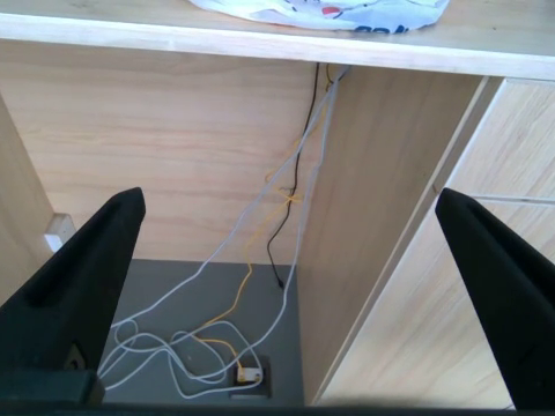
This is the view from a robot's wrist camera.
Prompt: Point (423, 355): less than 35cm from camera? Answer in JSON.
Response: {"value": false}

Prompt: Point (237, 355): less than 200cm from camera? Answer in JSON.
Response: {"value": true}

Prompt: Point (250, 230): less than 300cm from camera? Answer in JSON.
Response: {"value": true}

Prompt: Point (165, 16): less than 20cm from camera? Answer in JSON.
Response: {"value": false}

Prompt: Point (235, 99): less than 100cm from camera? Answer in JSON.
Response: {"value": true}

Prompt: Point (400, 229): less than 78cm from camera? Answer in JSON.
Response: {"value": true}

